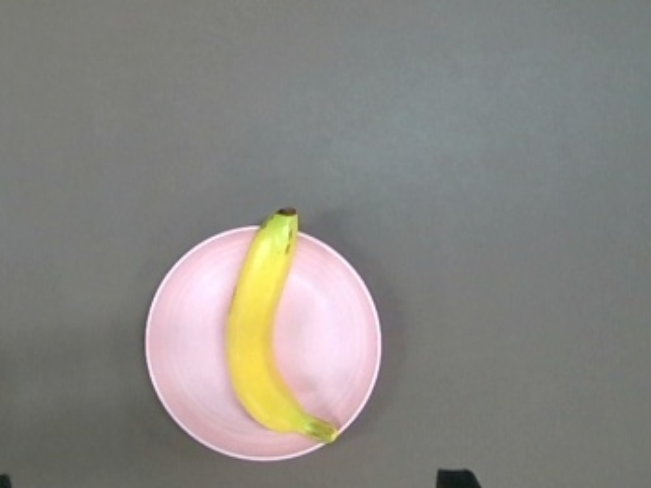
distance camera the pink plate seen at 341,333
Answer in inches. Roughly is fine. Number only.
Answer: 24
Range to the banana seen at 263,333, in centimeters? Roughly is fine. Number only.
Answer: 58
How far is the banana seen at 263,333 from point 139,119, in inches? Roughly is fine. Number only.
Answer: 8
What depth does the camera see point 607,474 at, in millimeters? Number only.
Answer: 631
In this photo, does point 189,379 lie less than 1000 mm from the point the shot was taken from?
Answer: Yes.
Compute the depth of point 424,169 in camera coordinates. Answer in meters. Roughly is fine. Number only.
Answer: 0.62
